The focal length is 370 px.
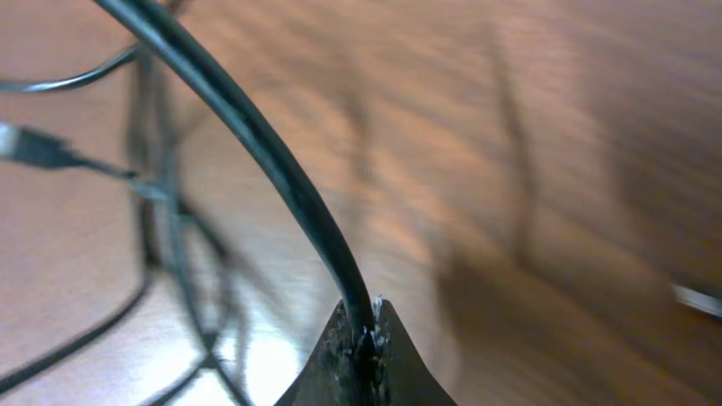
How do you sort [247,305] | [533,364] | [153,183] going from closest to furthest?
1. [533,364]
2. [247,305]
3. [153,183]

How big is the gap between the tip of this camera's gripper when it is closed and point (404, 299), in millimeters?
54

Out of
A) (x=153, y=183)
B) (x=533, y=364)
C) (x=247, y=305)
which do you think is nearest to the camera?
(x=533, y=364)

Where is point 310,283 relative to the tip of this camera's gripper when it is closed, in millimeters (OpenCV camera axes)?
(-19, -1, 58)

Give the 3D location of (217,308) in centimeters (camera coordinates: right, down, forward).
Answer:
(-6.0, 4.6, 15.7)

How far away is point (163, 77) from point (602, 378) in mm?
235

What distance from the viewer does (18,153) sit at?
0.194 meters

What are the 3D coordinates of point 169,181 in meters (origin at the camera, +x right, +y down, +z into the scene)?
(-0.090, -0.010, 0.175)

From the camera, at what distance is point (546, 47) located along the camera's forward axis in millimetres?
158

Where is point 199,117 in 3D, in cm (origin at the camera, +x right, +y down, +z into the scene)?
(-7.8, -4.1, 18.0)

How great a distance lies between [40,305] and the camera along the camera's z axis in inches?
6.77

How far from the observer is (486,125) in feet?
0.508

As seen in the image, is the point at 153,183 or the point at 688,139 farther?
the point at 153,183

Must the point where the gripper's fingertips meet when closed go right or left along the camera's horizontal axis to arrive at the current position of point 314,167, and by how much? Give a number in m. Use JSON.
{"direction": "left", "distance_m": 0.019}

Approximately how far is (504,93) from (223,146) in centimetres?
13.0

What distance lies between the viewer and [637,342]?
129 millimetres

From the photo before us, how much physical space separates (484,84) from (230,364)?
0.161 meters

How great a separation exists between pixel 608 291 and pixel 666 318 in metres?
0.019

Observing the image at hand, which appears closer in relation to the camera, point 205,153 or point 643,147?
point 643,147

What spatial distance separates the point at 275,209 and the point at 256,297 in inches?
1.52

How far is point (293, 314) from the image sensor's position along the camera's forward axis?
0.151 m

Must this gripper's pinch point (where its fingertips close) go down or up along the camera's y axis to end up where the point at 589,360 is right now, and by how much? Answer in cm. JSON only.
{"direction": "down", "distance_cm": 2.2}

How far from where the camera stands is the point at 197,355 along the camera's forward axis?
154 mm

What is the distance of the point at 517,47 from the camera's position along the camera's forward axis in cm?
16.0

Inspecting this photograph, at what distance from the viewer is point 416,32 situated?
170 millimetres

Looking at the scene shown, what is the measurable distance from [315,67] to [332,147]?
4.2 cm
